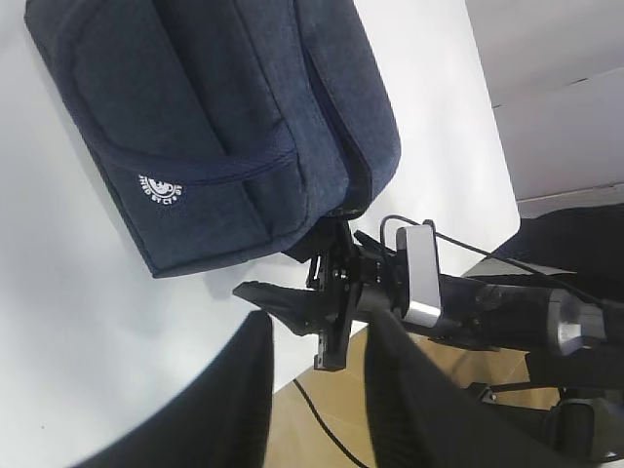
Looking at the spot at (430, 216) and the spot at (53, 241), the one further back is the spot at (430, 216).
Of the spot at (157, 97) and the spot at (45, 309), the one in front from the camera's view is the spot at (157, 97).
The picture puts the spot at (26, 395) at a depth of 0.340 m.
